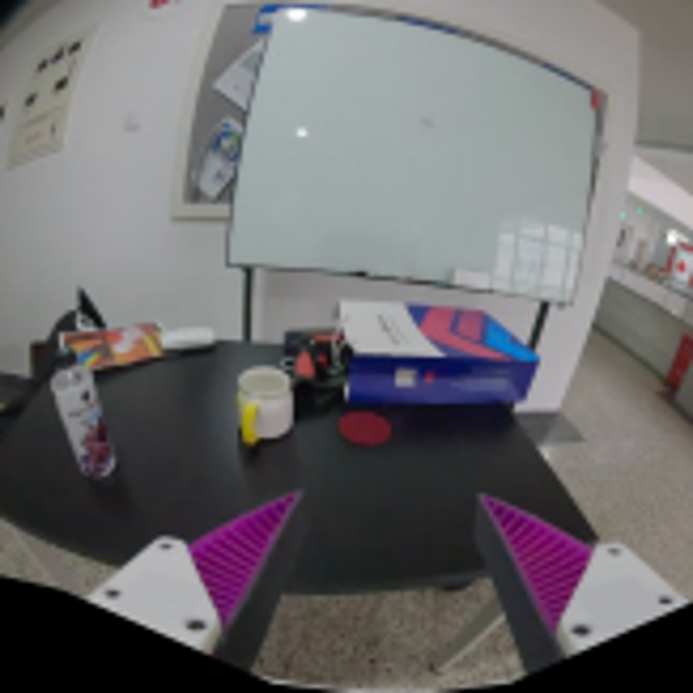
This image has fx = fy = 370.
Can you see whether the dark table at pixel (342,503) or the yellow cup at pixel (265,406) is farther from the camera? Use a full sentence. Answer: Between the dark table at pixel (342,503) and the yellow cup at pixel (265,406), the one lying at greater depth is the yellow cup.
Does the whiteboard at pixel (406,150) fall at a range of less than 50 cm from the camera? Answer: no
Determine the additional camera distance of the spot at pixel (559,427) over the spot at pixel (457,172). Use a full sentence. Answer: The offset in depth of the spot at pixel (559,427) relative to the spot at pixel (457,172) is 102 cm.
